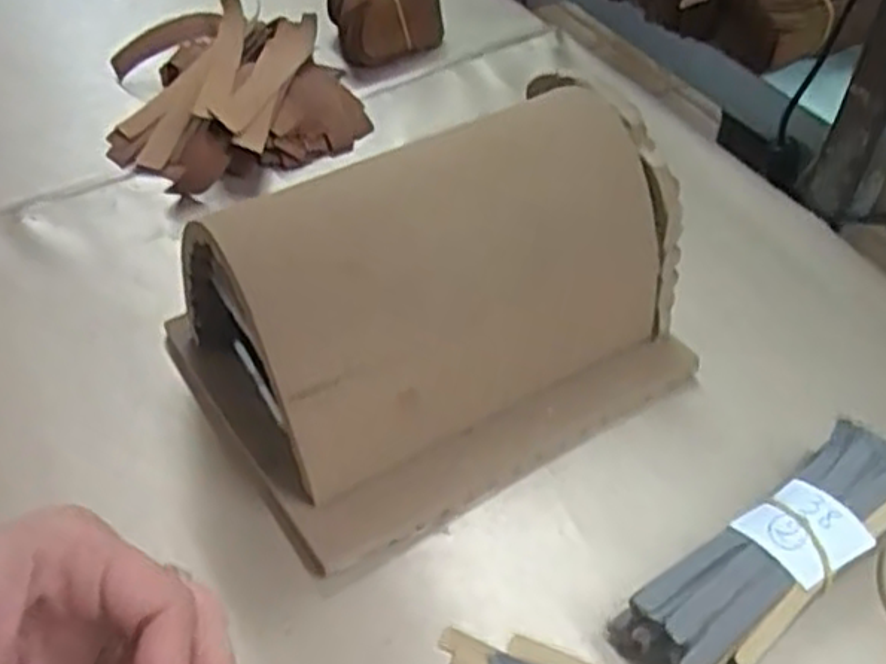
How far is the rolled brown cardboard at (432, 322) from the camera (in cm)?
42.5
